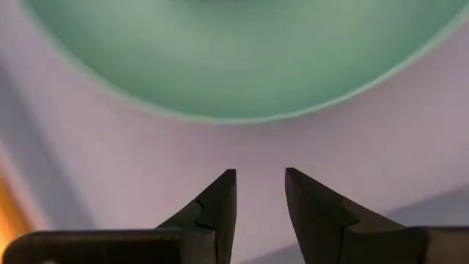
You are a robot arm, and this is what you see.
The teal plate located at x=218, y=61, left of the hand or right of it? left
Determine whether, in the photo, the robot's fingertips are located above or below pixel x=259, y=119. The robot's fingertips appear below pixel x=259, y=119 in the photo.
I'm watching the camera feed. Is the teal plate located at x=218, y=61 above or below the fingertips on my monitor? In the image, the teal plate located at x=218, y=61 is above the fingertips.
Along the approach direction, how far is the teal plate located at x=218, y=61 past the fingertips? Roughly 4.6 centimeters ahead of the tips.
